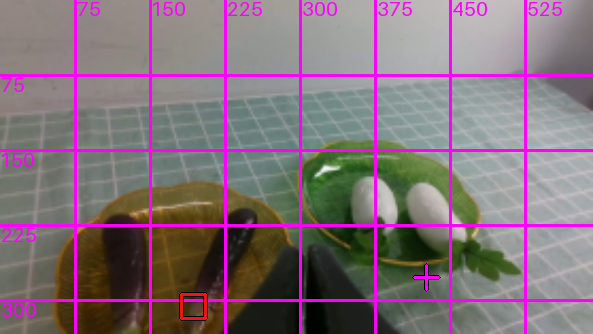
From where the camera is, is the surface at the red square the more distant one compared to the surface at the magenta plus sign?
No.
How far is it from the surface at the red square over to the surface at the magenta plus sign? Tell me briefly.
Looks like 28.2 centimetres.
